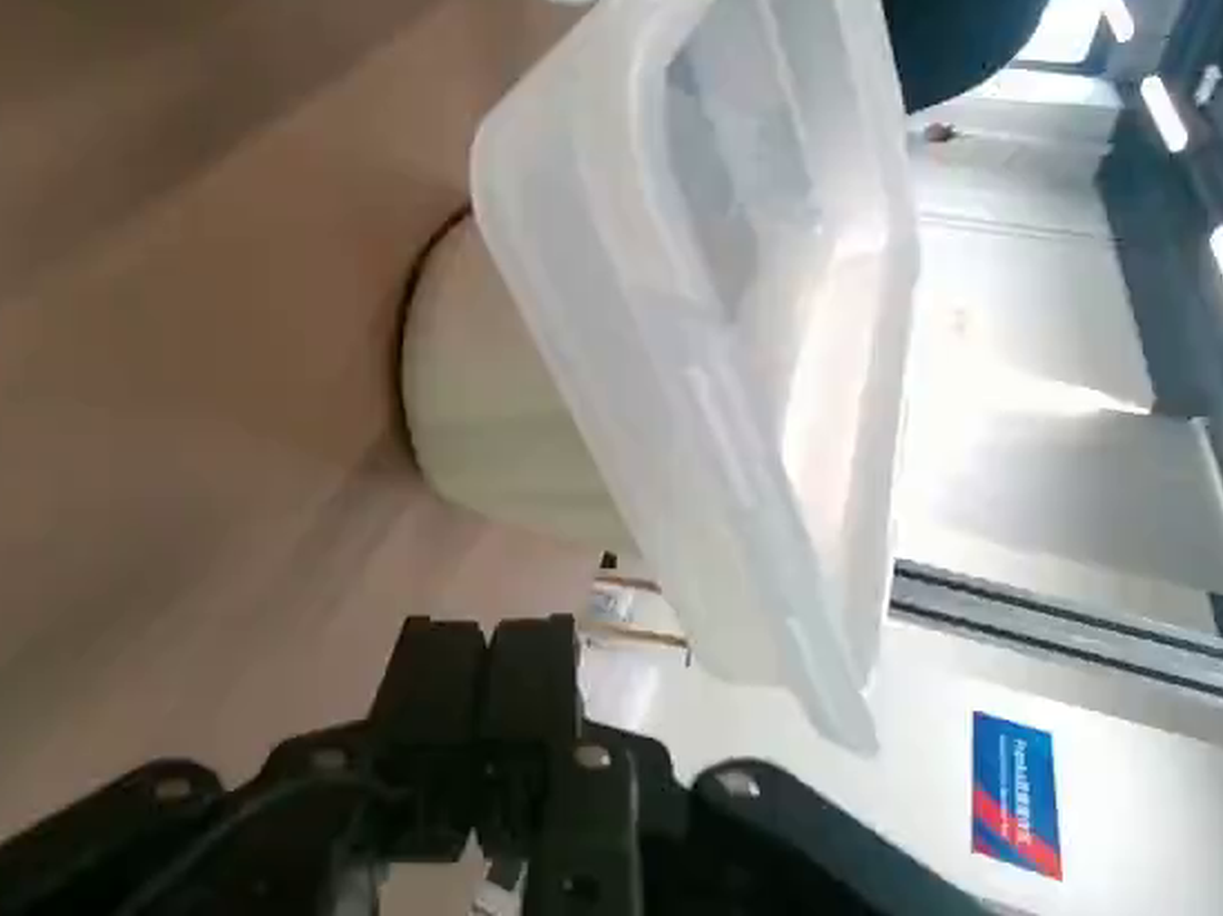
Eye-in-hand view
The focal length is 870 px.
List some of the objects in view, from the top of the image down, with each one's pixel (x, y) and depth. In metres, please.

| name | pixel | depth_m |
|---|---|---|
| white cylindrical container | [491, 431] | 0.305 |
| blue and red sign | [1014, 792] | 2.781 |

